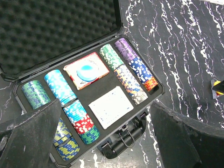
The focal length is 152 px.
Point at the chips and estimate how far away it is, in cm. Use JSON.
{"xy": [60, 85], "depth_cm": 33.1}
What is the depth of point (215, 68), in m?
0.577
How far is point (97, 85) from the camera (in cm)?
36.9
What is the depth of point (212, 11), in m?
0.693
